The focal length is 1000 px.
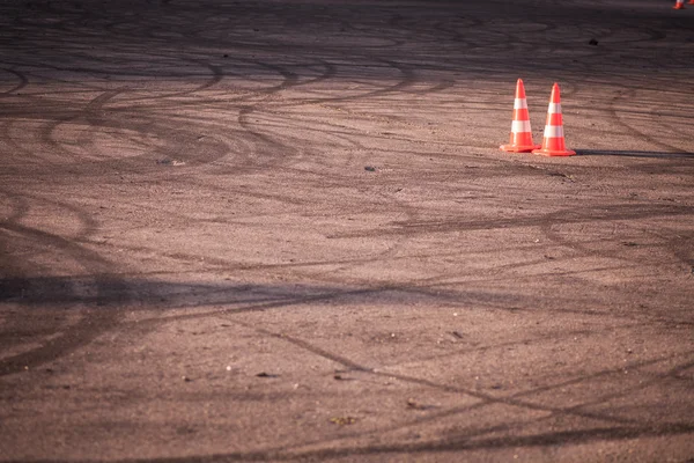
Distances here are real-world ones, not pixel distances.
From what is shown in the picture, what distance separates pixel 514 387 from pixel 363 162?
5.79 metres

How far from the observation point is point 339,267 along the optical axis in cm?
677

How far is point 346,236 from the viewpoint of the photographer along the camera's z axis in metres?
7.58

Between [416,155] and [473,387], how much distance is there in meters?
6.23

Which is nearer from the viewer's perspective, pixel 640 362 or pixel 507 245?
pixel 640 362

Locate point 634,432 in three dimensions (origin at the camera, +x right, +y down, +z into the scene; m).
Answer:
(1.27, 0.89, 4.41)

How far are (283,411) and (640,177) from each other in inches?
261

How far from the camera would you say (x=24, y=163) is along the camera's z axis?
9.92 m

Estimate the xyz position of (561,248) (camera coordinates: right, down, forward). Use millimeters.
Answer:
(1605, 125, 7449)

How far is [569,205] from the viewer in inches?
349

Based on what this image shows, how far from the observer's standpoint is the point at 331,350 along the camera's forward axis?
5.29 metres

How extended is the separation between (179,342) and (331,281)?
1393 millimetres

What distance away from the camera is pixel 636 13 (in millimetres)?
35500

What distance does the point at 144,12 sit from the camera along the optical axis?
28.8 meters

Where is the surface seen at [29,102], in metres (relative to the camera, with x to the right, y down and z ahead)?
(-4.30, -1.75, 13.49)

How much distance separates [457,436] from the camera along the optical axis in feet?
14.1

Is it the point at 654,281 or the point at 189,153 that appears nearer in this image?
the point at 654,281

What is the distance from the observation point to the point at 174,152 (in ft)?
34.9

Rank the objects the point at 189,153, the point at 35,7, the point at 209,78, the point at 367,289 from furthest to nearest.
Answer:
1. the point at 35,7
2. the point at 209,78
3. the point at 189,153
4. the point at 367,289

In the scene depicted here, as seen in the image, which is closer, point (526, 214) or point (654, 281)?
point (654, 281)

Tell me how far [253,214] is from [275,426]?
397 cm

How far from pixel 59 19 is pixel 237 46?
7.30 meters

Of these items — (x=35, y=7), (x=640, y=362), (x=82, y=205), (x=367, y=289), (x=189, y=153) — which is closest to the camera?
(x=640, y=362)
